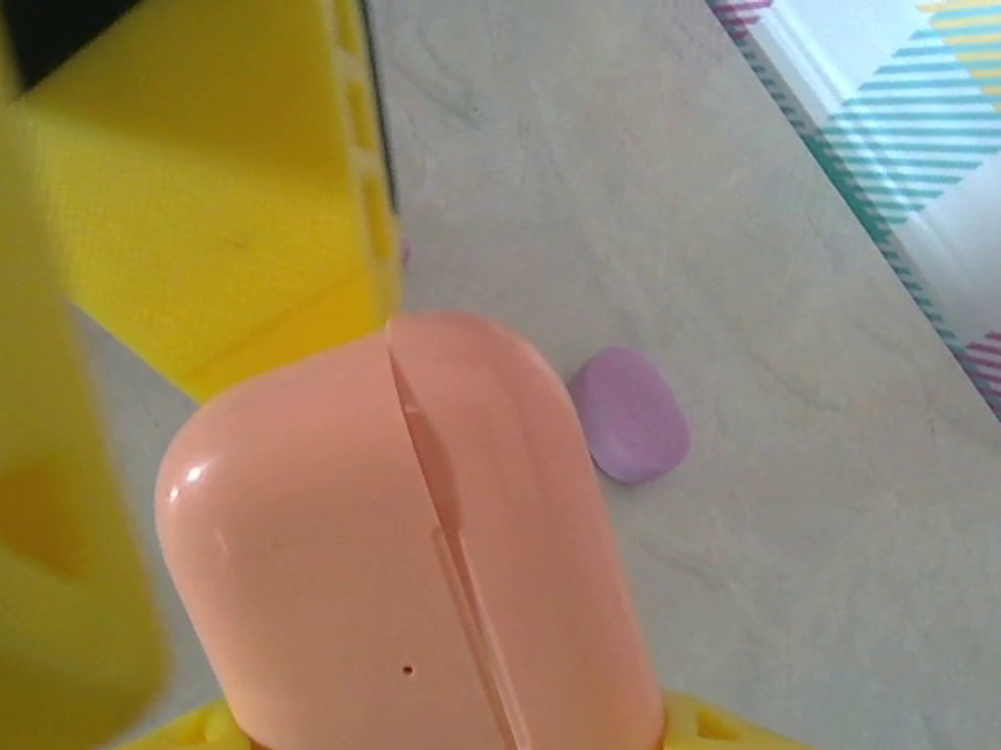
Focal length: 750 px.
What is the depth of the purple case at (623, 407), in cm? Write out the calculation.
Real size ≈ 6.0 cm
Edge pixels: (596, 353), (658, 477)
Apparent size = √((658 − 596)² + (477 − 353)²) = 139 px
Distance = focal length × real size / apparent size = 750 × 6.0 / 139 = 32.4 cm
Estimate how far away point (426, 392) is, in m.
0.068
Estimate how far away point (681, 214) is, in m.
0.416
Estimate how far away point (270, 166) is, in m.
0.074
